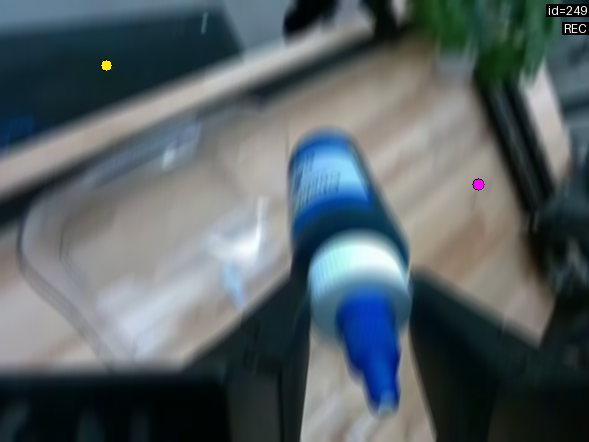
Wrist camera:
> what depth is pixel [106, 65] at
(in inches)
approximately 24.3 inches
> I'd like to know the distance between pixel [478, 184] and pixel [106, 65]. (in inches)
approximately 22.4 inches
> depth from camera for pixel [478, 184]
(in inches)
approximately 20.7 inches
